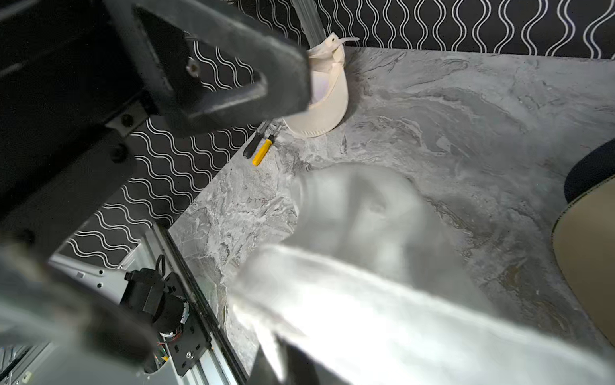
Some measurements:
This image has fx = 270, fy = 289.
The distance from the camera to the surface at x=521, y=156 minus the distance to the surface at x=598, y=225 comes out to 12.4 centimeters.
The distance from the camera to the surface at x=205, y=237 minus the distance to the surface at x=548, y=200 comes out to 23.4 centimeters.
The distance from the camera to the surface at x=461, y=236 minus the distance to the surface at x=312, y=350 comes out to 33.3 centimeters.
